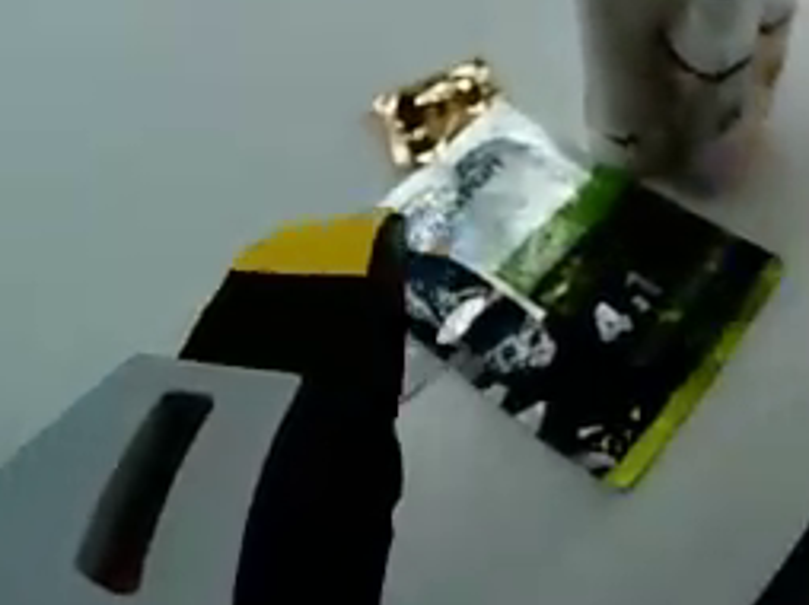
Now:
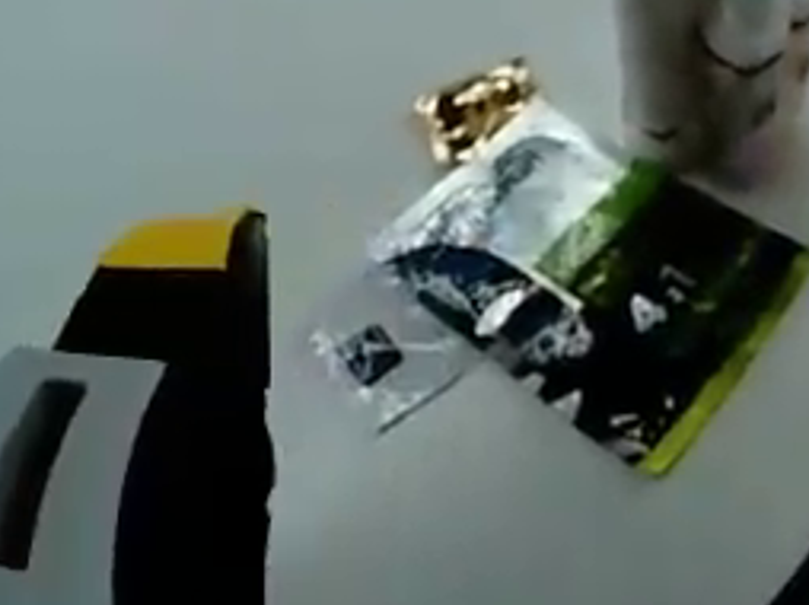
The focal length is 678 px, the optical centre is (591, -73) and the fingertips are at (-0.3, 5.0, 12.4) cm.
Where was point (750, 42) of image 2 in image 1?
[716, 47]
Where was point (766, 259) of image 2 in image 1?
[733, 267]
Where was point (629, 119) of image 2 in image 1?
[591, 122]
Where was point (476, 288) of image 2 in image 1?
[437, 295]
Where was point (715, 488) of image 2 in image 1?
[682, 503]
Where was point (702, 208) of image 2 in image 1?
[666, 214]
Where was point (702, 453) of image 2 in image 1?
[669, 467]
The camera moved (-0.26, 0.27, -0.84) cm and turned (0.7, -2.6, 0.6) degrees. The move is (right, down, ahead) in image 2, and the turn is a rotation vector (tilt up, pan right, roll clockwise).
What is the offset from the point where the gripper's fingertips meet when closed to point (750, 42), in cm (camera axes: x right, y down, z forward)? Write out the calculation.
Same point in image 1: (716, 47)
Lens distortion: too large to triangulate
Depth by eye ≈ 23.6 cm
Right of the camera ≈ 5.7 cm
Down from the camera ≈ 4.1 cm
From the fingertips = (right, down, depth) - fingertips = (5.7, 4.1, 23.6) - (-0.3, 5.0, 12.4) = (6.0, -0.9, 11.2) cm
If I closed now, would that point be between the fingertips? no
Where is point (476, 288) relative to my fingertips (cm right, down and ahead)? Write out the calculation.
Same point in image 1: (437, 295)
Lens distortion: too large to triangulate
Depth by eye ≈ 24.8 cm
Right of the camera ≈ -4.8 cm
Down from the camera ≈ 14.9 cm
From the fingertips = (right, down, depth) - fingertips = (-4.8, 14.9, 24.8) - (-0.3, 5.0, 12.4) = (-4.5, 9.9, 12.4) cm
If I closed now, would that point be between the fingertips? no
